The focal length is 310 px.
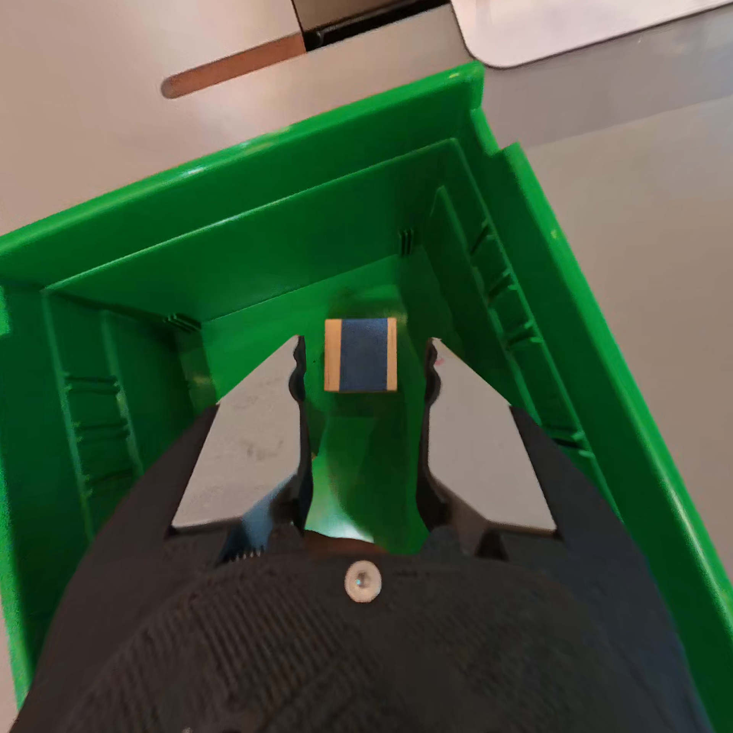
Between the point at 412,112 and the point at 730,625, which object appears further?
the point at 412,112

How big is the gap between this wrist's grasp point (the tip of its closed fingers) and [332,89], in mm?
209

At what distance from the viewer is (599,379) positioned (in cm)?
10.1

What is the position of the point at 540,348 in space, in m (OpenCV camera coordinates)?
(0.070, -0.007, 0.123)

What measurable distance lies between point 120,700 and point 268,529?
1.22 inches

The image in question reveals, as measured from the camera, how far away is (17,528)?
0.352ft

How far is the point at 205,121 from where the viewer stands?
0.235m

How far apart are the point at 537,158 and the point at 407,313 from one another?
0.464 ft

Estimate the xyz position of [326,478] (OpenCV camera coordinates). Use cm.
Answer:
(-2.5, 7.2, 19.6)

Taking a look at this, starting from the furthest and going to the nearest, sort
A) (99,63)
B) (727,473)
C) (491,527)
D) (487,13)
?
(99,63) → (487,13) → (727,473) → (491,527)

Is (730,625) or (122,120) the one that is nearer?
(730,625)

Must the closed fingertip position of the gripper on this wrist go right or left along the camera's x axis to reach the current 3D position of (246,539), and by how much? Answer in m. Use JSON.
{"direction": "left", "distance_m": 0.025}

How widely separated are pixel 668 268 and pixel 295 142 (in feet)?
0.770

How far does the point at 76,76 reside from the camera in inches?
9.76

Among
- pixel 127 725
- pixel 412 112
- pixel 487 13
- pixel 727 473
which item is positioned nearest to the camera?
pixel 127 725

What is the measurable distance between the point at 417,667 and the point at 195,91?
0.350 m

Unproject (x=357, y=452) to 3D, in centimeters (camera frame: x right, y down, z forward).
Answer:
(-0.5, 5.5, 19.7)

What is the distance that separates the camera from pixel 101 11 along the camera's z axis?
0.253 m

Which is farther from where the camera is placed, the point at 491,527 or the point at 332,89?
the point at 332,89

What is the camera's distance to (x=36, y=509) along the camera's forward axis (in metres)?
0.114

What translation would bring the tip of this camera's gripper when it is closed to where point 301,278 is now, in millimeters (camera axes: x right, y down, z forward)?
(-42, -43, 48)

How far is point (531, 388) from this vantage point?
0.459 feet

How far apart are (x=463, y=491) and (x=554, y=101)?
0.924 ft

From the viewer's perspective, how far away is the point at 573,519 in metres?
0.063

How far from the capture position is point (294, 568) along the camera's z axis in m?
0.051

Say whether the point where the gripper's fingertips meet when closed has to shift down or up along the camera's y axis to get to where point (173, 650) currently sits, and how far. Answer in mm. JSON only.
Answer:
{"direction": "down", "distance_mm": 54}

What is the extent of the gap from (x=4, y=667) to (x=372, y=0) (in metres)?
0.536
